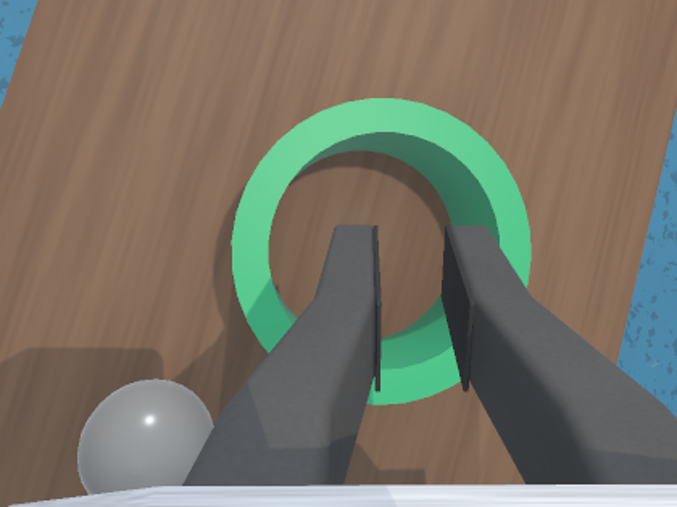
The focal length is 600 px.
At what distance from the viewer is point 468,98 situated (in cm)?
24.2

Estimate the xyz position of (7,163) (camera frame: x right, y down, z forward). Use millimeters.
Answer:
(-119, -33, 220)

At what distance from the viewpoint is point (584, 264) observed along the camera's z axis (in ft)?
0.826

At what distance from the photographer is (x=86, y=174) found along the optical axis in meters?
0.224

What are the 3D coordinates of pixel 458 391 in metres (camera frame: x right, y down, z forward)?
(0.049, 0.056, 0.247)

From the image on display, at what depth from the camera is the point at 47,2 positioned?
0.718 feet

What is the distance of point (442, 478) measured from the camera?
24.8cm

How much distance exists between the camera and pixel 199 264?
231 mm

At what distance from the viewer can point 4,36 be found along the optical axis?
8.60 inches

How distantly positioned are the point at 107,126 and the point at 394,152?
0.108 metres

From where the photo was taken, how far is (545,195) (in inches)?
9.77
